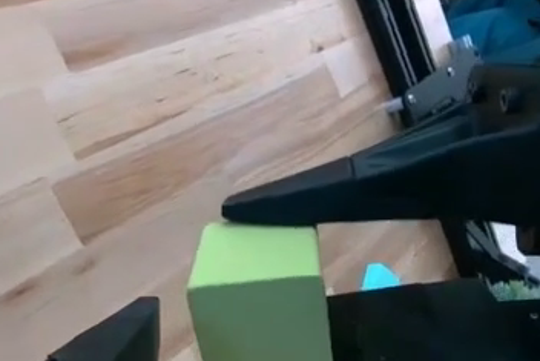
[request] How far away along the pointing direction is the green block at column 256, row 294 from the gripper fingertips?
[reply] 0.8 cm.
